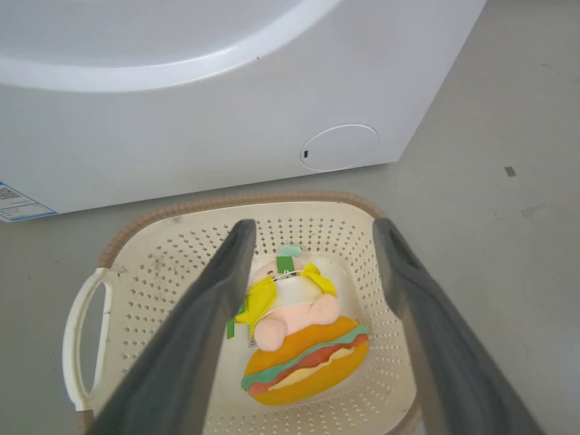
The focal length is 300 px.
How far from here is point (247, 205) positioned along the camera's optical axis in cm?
32.4

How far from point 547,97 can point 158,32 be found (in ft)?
2.419

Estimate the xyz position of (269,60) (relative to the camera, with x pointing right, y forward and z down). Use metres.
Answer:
(-0.019, 0.264, -0.141)

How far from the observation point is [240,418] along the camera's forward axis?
13.81 inches

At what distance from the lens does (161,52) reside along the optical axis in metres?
0.264

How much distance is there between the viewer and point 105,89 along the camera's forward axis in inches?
10.75

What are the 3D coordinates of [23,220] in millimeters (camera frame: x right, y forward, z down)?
(-421, 495, 4)

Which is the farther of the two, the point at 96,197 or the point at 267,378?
the point at 96,197

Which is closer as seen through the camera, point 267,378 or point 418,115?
point 267,378

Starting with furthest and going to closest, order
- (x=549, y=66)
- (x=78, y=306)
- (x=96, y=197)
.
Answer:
1. (x=549, y=66)
2. (x=96, y=197)
3. (x=78, y=306)

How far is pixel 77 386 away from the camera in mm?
247

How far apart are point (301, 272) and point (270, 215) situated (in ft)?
0.278

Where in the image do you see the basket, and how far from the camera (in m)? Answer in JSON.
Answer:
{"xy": [148, 266], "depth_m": 0.356}

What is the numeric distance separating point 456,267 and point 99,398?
45.4cm

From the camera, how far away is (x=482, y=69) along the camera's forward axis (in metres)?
0.596

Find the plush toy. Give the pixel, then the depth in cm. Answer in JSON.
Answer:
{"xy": [298, 338], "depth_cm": 33.2}

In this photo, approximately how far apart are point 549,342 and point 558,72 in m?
0.605

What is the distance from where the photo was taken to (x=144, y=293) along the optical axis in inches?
13.99

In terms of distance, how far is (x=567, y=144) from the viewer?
1.684 feet
